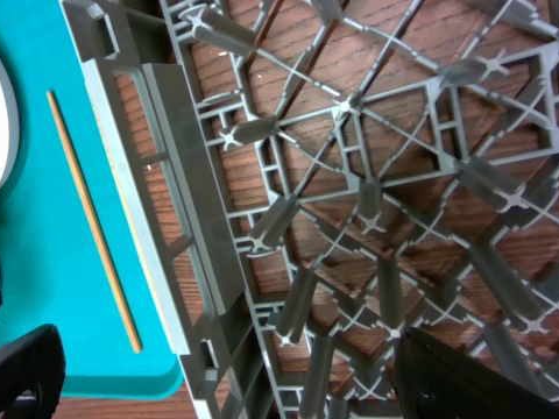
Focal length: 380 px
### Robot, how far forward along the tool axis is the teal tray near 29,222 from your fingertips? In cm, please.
24.8 cm

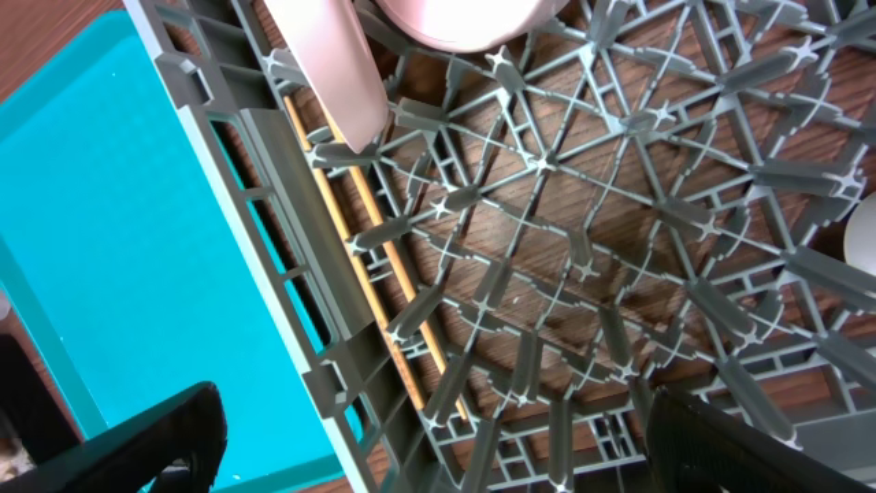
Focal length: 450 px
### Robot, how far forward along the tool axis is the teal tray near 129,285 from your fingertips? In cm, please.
27.8 cm

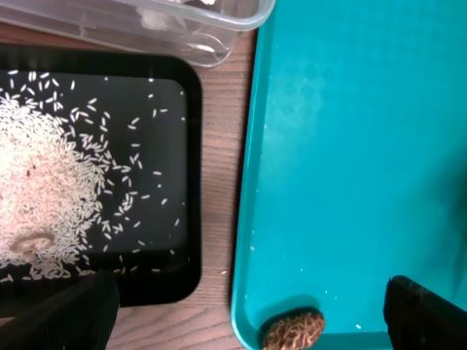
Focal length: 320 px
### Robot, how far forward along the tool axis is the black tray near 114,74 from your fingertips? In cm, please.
18.6 cm

